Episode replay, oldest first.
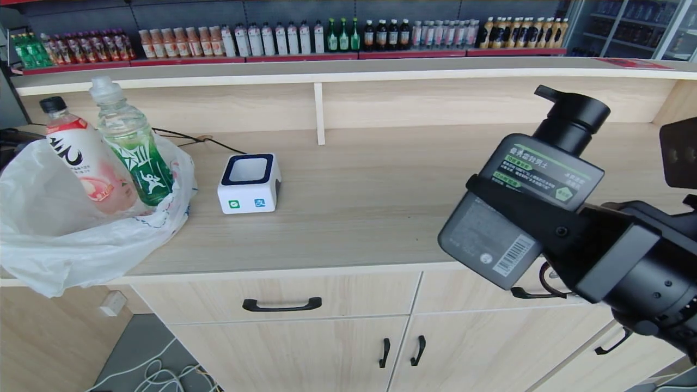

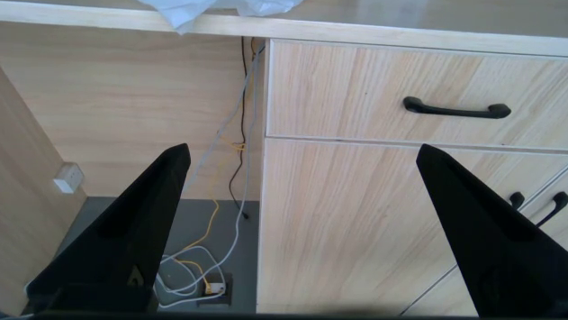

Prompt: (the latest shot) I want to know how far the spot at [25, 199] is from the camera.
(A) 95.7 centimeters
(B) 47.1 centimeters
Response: A

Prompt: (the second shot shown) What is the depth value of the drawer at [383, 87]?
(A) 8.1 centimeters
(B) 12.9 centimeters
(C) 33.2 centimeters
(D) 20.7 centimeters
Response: C

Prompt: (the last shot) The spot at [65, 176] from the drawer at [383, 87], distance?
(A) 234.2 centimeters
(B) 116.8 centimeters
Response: B

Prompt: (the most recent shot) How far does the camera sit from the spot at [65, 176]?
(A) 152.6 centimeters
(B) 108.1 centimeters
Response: B

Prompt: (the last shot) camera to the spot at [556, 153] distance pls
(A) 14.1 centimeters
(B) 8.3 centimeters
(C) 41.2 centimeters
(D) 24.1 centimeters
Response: C

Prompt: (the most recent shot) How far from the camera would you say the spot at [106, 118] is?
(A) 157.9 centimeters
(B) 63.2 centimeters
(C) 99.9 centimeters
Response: C

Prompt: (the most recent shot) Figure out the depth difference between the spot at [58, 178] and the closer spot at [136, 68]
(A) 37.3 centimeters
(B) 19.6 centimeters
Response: B

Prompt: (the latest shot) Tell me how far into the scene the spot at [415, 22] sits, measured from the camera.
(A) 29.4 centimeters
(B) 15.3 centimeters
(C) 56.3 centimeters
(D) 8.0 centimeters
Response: A

